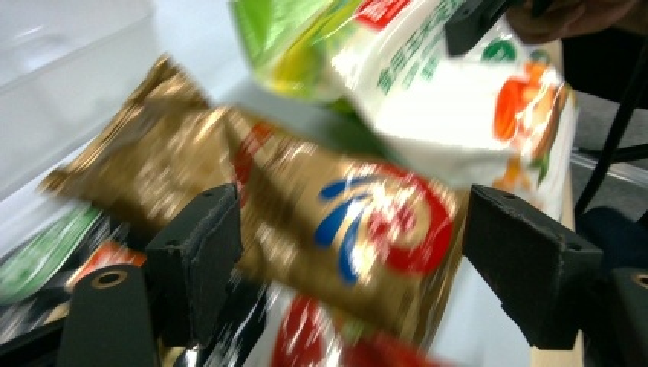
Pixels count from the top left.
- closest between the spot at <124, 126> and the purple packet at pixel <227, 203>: Not in the image
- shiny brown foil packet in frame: Yes
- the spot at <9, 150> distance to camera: 16.0 centimetres
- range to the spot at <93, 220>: 13.7 centimetres
